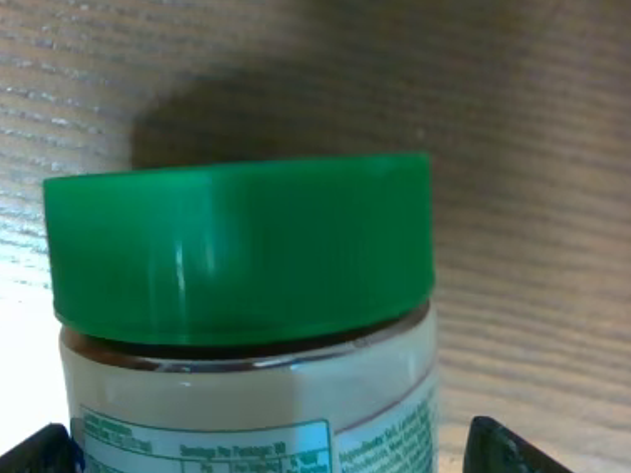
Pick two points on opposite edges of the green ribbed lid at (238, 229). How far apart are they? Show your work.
Actual size ≈ 2.2 cm
Edges: (235, 165), (245, 343)
Apparent size = √((245 - 235)² + (343 - 165)²) = 178 px
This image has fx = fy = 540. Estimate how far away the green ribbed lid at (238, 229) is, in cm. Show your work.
Distance from the camera = focal length × actual size / apparent size = 540 × 2.2 / 178 = 6.7 cm
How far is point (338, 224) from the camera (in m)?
0.068
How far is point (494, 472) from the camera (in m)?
0.080
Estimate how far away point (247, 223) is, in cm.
6.5
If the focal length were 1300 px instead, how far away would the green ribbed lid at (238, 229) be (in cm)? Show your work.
Distance from the camera = focal length × actual size / apparent size = 1300 × 2.2 / 178 = 16.1 cm
